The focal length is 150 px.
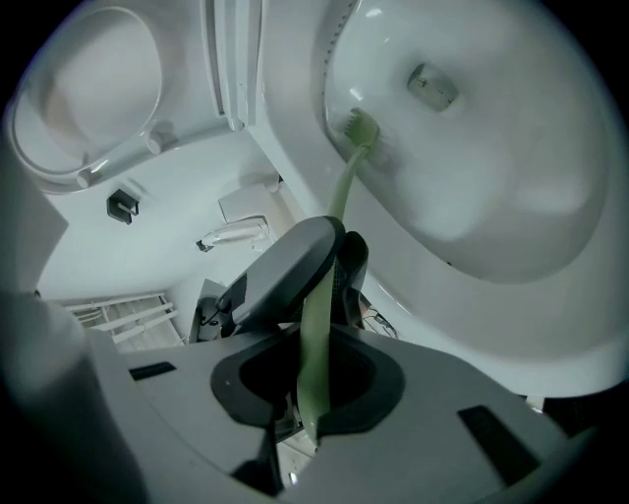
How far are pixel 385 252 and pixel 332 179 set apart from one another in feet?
0.392

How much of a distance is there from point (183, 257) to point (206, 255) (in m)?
0.435

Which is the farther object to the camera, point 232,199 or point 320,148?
point 232,199

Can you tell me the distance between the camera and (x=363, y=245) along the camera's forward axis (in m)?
0.115

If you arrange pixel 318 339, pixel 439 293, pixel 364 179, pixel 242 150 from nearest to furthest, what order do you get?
pixel 318 339 → pixel 439 293 → pixel 364 179 → pixel 242 150

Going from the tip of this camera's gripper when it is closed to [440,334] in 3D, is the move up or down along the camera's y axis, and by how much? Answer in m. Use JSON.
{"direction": "down", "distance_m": 0.020}

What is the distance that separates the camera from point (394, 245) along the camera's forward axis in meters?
0.165

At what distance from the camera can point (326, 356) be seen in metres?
0.081

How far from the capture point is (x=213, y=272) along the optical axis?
246.1 cm

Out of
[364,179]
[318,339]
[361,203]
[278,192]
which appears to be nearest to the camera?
[318,339]

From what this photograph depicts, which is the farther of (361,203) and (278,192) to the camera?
(278,192)

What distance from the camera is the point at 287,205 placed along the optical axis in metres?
1.040

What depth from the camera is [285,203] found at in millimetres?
1036

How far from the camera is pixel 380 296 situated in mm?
148

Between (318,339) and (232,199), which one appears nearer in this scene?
(318,339)

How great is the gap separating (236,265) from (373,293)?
9.115ft

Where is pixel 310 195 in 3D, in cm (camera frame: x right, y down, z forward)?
(-0.5, -7.4, 18.8)

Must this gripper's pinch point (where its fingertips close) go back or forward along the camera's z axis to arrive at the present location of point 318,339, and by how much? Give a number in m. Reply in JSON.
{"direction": "back", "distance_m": 0.022}

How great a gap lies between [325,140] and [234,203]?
2.836 ft

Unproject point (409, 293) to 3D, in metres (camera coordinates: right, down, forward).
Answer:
(0.095, 0.042, 0.131)

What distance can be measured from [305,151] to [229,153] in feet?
2.787

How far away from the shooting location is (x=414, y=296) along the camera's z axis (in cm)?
12.8

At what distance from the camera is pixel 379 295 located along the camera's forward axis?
0.149m

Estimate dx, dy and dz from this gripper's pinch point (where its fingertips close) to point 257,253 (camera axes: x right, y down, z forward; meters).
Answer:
(-1.014, -0.017, 2.453)

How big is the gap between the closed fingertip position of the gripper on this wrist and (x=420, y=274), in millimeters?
132

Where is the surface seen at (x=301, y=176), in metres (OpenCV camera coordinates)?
(-0.017, -0.101, 0.188)

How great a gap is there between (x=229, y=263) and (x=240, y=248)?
14.21 inches
